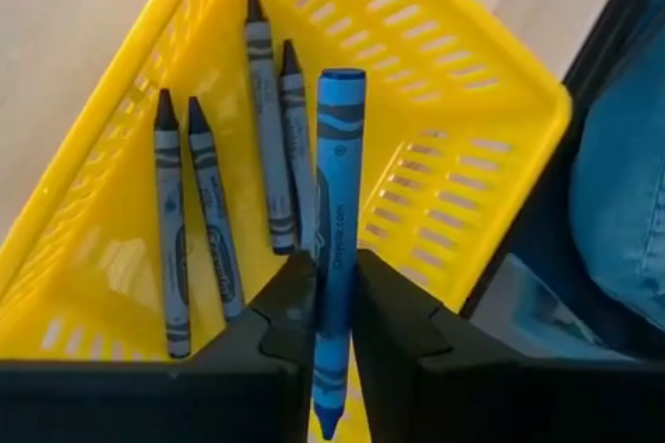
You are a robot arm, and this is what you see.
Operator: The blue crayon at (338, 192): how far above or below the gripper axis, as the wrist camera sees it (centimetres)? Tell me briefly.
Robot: Roughly 2.6 centimeters up.
